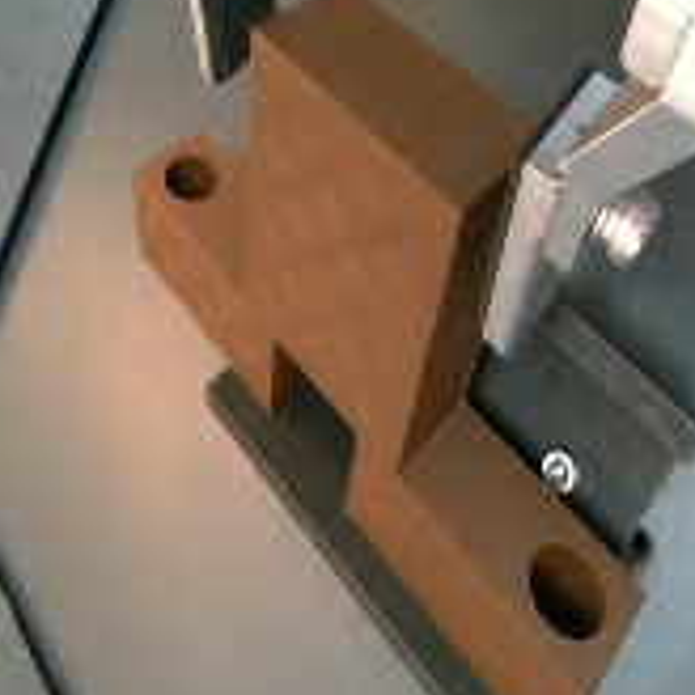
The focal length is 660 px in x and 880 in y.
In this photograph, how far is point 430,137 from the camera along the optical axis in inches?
5.23

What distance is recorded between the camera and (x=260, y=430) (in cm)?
21.3

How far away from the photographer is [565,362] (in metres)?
0.199

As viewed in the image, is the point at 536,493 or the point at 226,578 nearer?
the point at 536,493

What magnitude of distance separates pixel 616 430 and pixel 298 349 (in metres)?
0.093

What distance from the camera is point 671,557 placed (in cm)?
19.2

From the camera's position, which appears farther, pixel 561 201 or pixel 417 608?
pixel 417 608

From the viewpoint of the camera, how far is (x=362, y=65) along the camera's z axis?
143 millimetres

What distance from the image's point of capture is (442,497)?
17.5 centimetres

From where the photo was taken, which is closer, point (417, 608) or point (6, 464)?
point (417, 608)

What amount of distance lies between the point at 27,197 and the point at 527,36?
0.243m

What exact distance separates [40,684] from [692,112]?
1.004 ft

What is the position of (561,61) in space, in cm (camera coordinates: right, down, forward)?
(6.7, -6.8, 20.7)

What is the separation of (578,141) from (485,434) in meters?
0.093

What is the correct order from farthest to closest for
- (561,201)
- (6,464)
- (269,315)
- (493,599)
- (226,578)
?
(6,464), (226,578), (269,315), (493,599), (561,201)

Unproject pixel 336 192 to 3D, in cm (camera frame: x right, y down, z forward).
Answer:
(-0.2, -2.6, 14.7)

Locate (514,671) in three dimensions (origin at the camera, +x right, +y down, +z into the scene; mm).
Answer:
(42, 61, 171)

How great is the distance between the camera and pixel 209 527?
26.4 centimetres

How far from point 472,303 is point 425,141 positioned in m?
0.034

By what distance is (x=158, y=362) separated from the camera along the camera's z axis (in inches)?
10.93

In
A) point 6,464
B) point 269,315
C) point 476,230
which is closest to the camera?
point 476,230

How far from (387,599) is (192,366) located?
0.118m

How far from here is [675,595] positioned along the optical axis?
0.629 ft
